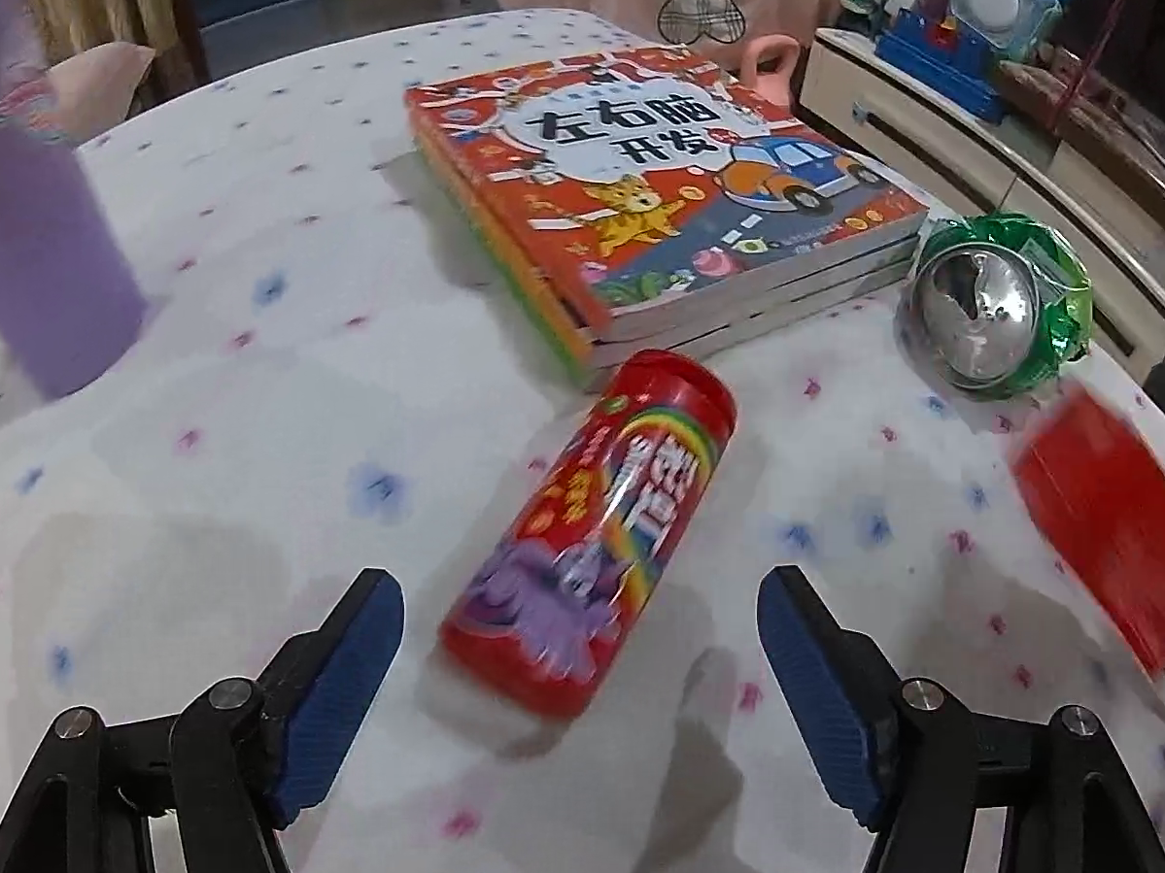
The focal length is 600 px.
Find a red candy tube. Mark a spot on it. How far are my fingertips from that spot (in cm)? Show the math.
Where the fingertips would meet: at (572, 575), depth ≈ 13.1 cm
Red candy tube: at (595, 550), depth ≈ 11.9 cm
Ahead = object depth - fingertip depth = 11.9 - 13.1 = -1.2 cm
Right of the fingertips ≈ 0.5 cm
Down from the fingertips ≈ -0.9 cm
Total distance = sqrt(ahead^2 + right^2 + down^2) = sqrt((-1.2)^2 + 0.5^2 + (-0.9)^2) = 1.6 cm
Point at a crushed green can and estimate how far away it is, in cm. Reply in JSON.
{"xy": [1003, 307], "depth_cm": 16.4}
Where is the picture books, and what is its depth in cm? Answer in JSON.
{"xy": [663, 190], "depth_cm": 19.2}
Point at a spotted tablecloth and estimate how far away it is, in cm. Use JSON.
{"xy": [264, 462], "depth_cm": 15.5}
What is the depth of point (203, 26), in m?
2.244
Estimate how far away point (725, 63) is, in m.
1.166
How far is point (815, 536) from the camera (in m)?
0.149
